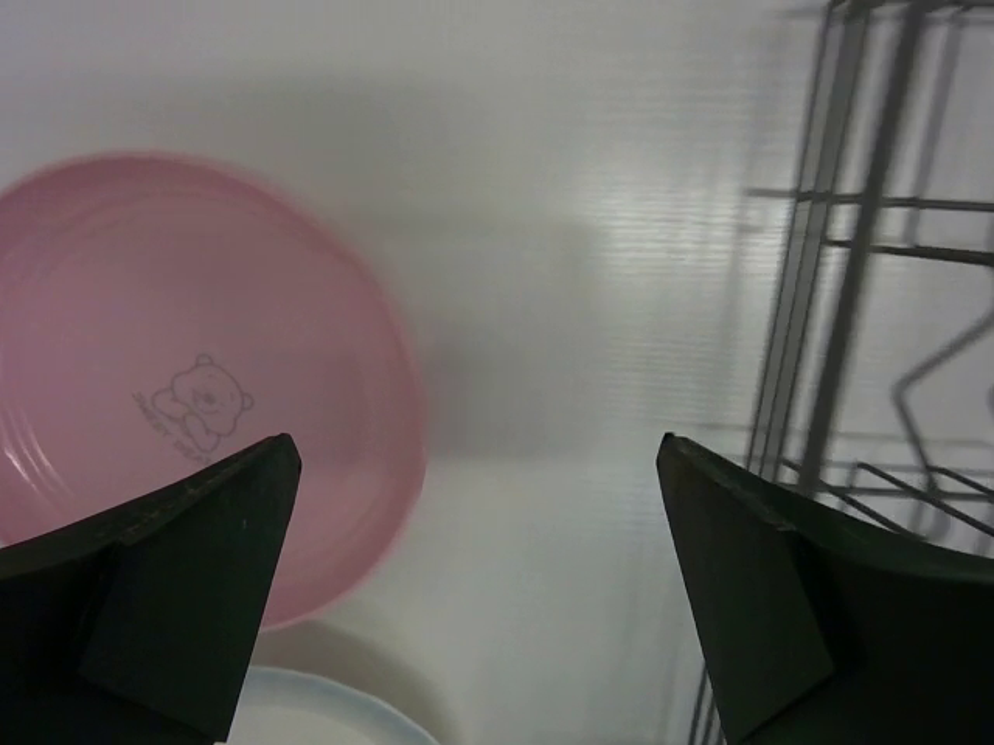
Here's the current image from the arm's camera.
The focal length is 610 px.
range to the matte pink plate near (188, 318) from gripper tips ... 6.1 in
the dish rack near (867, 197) left-right relation to gripper ... right
gripper approach offset of the dish rack ... 4.1 in
